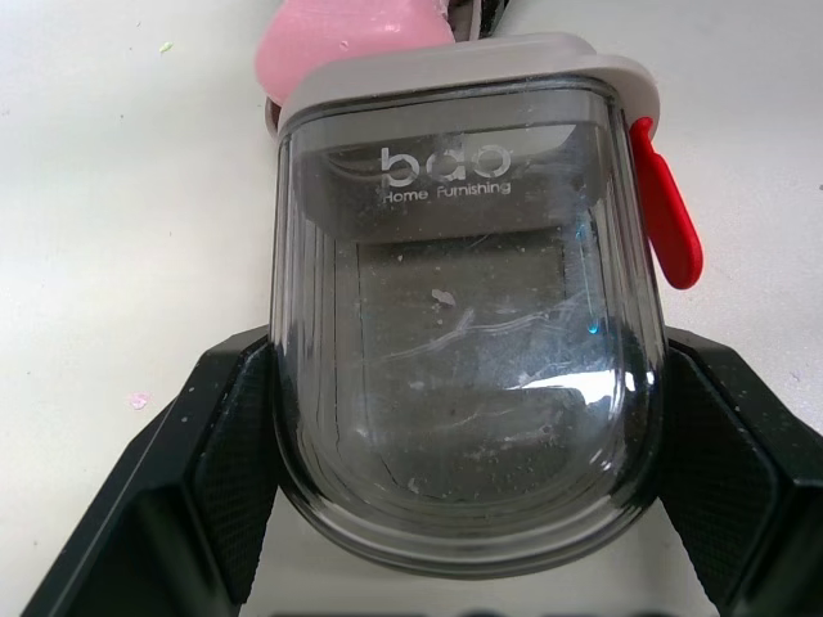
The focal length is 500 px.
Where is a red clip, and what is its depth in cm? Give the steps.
Location: (665, 212)
Edges: (630, 130), (692, 284)
Size in pixels = √((692 - 630)² + (284 - 130)²) = 166 px
Physical size ≈ 3.1 cm
Depth = focal length × physical size / size in pixels = 500 × 3.1 / 166 = 9.3 cm
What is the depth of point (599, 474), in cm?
7.4
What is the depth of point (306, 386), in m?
0.082
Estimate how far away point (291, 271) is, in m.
0.089
